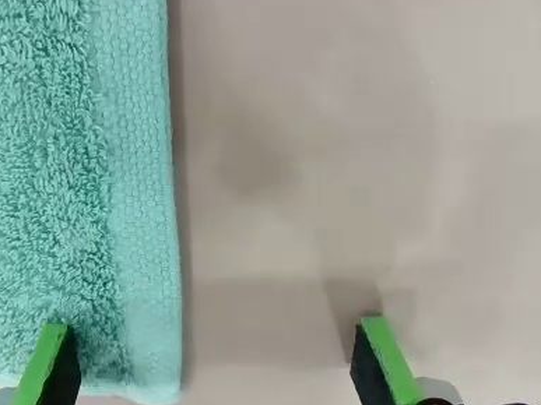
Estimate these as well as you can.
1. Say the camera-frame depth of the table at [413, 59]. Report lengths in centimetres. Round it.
12 cm
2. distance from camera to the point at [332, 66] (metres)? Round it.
0.12 m
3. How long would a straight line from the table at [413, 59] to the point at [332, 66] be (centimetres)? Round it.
2 cm
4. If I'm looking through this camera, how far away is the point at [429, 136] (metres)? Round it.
0.12 m
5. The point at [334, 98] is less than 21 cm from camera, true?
yep
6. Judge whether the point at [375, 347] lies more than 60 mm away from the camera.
yep
